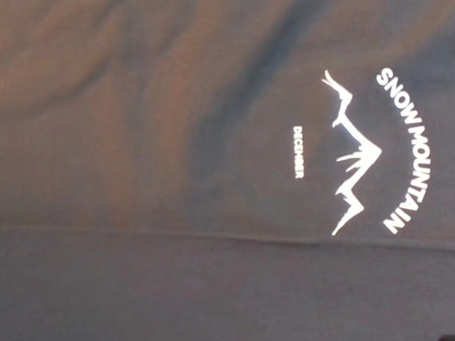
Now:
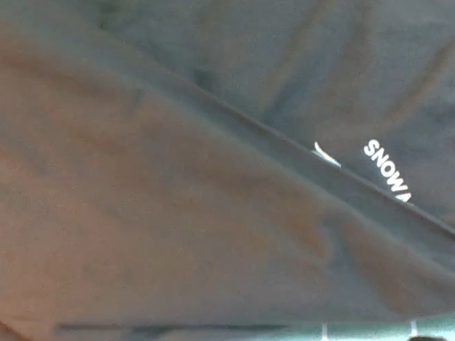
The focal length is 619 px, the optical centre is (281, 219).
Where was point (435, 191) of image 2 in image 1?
[451, 125]
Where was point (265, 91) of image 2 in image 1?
[271, 14]
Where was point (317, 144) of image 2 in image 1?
[327, 72]
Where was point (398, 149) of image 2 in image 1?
[413, 78]
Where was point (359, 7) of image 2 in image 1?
out of view
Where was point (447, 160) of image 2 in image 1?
out of view
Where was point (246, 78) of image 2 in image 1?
[251, 0]
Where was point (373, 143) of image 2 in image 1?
[386, 71]
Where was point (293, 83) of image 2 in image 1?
[302, 5]
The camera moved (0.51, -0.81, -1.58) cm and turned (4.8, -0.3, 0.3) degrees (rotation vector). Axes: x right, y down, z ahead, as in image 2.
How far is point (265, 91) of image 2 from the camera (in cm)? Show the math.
Same point in image 1: (271, 14)
Lens distortion: small
With the camera's turn undone = (271, 14) rotated by (-4.8, 0.3, -0.3) degrees = (274, 70)
Shift in y = 70 - 91 = -21 px
Pixels from centre = 70 - 219 = -149 px
Depth = (focal length * move down - pixels from centre * move ahead) / shift = (619 * (-0.81) - (-149) * (-1.58)) / (-21) = (-501.39 - 235.42) / (-21) = -736.81 / (-21) = 35.1 cm
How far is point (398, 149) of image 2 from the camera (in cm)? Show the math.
Same point in image 1: (413, 78)
Lens distortion: small
With the camera's turn undone = (413, 78) rotated by (-4.8, 0.3, -0.3) degrees = (414, 131)
Shift in y = 131 - 149 = -18 px
Pixels from centre = 131 - 219 = -88 px
Depth = (focal length * move down - pixels from centre * move ahead) / shift = (619 * (-0.81) - (-88) * (-1.58)) / (-18) = (-501.39 - 139.04) / (-18) = -640.43 / (-18) = 35.6 cm
